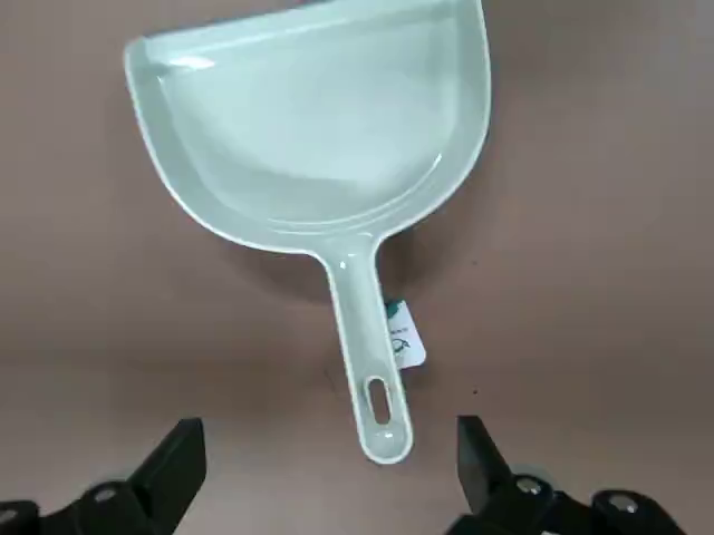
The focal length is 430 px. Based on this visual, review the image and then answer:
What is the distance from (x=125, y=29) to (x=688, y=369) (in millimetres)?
492

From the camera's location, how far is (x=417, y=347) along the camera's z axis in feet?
0.982

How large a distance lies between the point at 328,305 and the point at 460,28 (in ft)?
0.722

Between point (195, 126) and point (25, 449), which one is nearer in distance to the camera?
point (195, 126)

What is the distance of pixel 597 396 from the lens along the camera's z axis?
1.120ft

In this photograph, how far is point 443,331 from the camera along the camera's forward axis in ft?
1.090

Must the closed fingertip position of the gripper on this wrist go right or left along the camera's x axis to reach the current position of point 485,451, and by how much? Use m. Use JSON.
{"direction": "right", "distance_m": 0.042}

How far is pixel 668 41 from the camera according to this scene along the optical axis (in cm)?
30.7

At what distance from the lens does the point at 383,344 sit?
0.849ft

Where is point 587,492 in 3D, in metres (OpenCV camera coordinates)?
(0.188, 0.183, 0.352)

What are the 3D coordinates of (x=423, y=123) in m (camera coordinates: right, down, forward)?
(0.047, -0.106, 0.311)

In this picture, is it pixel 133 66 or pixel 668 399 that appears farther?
pixel 668 399

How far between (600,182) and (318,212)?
0.211m

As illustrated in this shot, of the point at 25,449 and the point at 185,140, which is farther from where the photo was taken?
the point at 25,449

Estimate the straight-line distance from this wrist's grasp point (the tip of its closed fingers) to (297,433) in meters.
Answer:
0.204

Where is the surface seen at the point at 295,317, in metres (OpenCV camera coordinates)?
(-0.048, 0.036, 0.329)

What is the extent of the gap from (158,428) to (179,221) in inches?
6.48

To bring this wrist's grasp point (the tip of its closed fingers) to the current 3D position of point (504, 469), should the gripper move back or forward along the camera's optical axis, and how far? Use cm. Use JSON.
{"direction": "back", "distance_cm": 4.9}

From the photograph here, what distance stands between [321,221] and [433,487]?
23.2cm

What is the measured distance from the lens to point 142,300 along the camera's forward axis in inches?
12.77

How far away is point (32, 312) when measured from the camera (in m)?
0.324

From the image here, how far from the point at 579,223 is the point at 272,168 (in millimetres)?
232

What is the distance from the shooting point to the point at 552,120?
0.313 metres

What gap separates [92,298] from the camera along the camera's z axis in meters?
0.323

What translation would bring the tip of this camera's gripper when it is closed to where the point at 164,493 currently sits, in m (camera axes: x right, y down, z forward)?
(-0.042, 0.003, -0.045)
